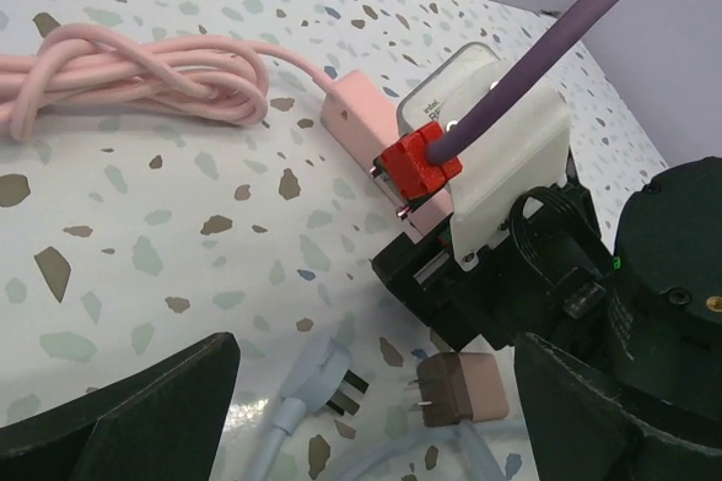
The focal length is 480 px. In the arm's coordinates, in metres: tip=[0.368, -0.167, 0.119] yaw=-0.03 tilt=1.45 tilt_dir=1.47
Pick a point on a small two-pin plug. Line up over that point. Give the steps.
Small two-pin plug: pixel (317, 376)
Where the gripper would land: (268, 426)
Offset right in the image ≈ 0.013 m
Offset up in the image ≈ 0.020 m
Image right, in the arm's axes = (cos(yaw), sin(yaw)) = (cos(-0.03), sin(-0.03)) = (1.000, -0.030)
Image up, in the arm's axes = (-sin(yaw), cos(yaw)) = (0.030, 1.000)
Move = offset right * image right + offset up * image up = 0.013 * (1.000, -0.030) + 0.020 * (0.030, 1.000) = (0.014, 0.020) m
New position = tip + move = (0.368, -0.167) + (0.014, 0.020) = (0.382, -0.147) m
Distance to move = sqrt(0.014^2 + 0.020^2) = 0.024 m
Lined up before moving (within 0.02 m)? 0.024 >= 0.02, so no
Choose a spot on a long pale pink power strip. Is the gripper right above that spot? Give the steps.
Long pale pink power strip: pixel (209, 76)
Where the gripper would land: (268, 426)
Offset right in the image ≈ -0.071 m
Offset up in the image ≈ 0.165 m
Image right, in the arm's axes = (cos(yaw), sin(yaw)) = (cos(-0.03), sin(-0.03)) = (1.000, -0.030)
Image up, in the arm's axes = (-sin(yaw), cos(yaw)) = (0.030, 1.000)
Move = offset right * image right + offset up * image up = -0.071 * (1.000, -0.030) + 0.165 * (0.030, 1.000) = (-0.066, 0.167) m
New position = tip + move = (0.368, -0.167) + (-0.066, 0.167) = (0.302, 0.000) m
Distance to move = sqrt((-0.066)^2 + 0.167^2) = 0.180 m
Lined up (within 0.02 m)? 0.180 >= 0.02, so no
